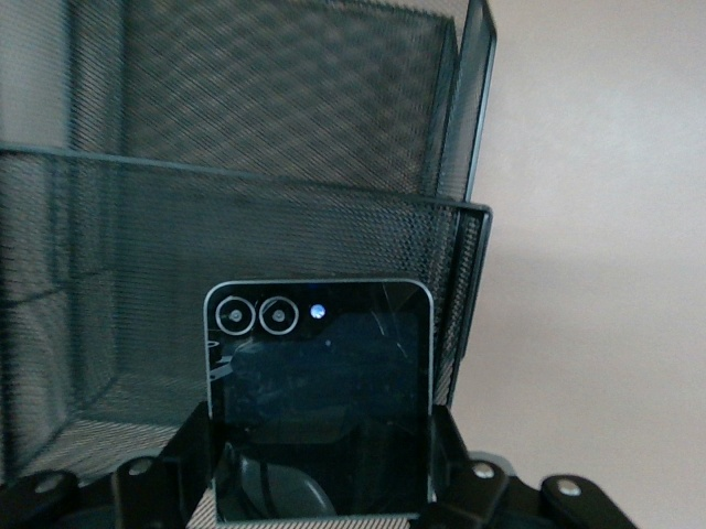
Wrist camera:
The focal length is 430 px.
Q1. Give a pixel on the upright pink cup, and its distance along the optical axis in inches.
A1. I'd need a view that shows the upright pink cup, and this one doesn't.

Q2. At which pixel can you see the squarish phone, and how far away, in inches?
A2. (318, 398), 5.7 inches

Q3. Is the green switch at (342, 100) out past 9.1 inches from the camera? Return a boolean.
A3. This photo doesn't show any green switch.

